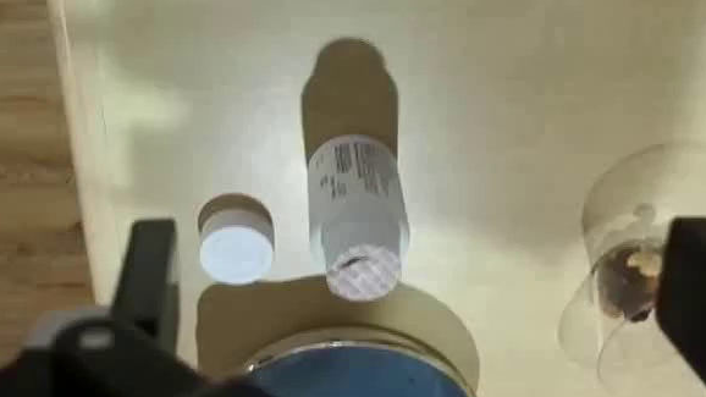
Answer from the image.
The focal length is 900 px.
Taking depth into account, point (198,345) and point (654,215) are 287 millimetres apart.
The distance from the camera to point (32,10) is 1281 millimetres.
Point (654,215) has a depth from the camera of 538 millimetres.
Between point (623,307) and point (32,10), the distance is 1015 millimetres.
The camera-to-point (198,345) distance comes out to 576 millimetres.
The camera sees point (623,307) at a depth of 573 millimetres.
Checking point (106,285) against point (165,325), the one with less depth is point (165,325).
